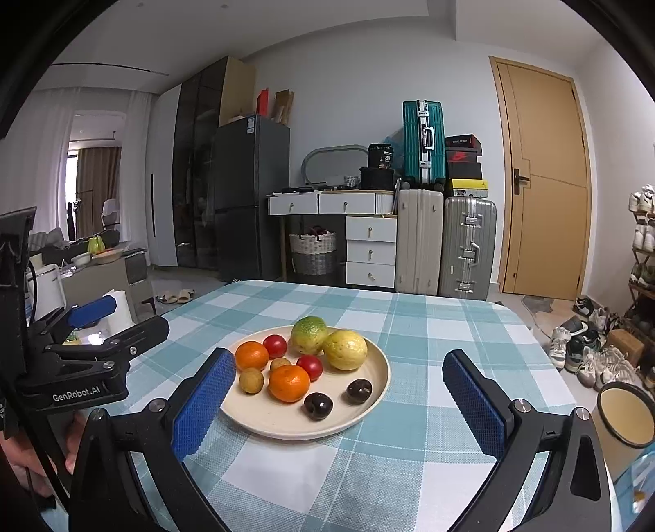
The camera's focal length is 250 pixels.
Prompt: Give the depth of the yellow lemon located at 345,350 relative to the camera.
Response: That's 27 cm.

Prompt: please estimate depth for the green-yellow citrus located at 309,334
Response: Looks like 30 cm.

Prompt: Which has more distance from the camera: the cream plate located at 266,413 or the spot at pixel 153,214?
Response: Probably the spot at pixel 153,214.

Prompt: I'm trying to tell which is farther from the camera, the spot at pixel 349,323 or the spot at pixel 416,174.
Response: That would be the spot at pixel 416,174.

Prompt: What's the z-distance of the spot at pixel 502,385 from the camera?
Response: I'd estimate 24 cm.

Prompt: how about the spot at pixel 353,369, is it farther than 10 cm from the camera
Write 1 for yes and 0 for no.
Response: 1

